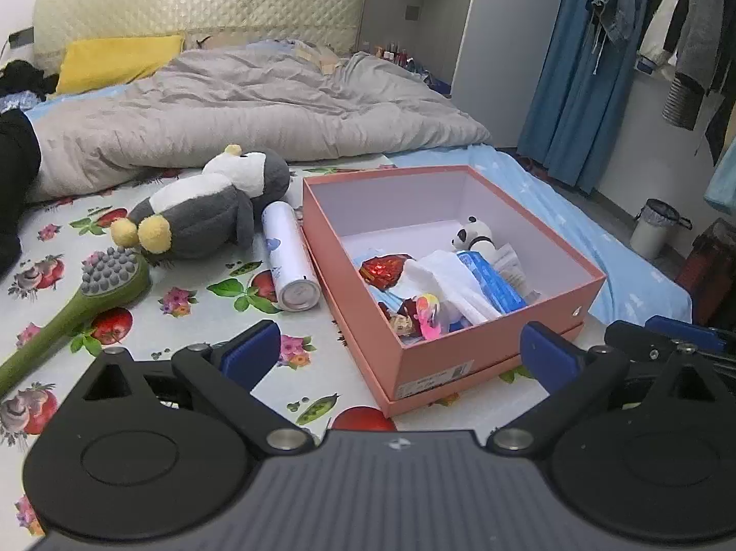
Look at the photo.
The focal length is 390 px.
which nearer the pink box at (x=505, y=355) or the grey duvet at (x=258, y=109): The pink box.
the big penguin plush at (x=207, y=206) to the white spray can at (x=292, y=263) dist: 15 centimetres.
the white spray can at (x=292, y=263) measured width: 6 centimetres.
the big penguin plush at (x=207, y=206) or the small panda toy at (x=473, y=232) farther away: The small panda toy.
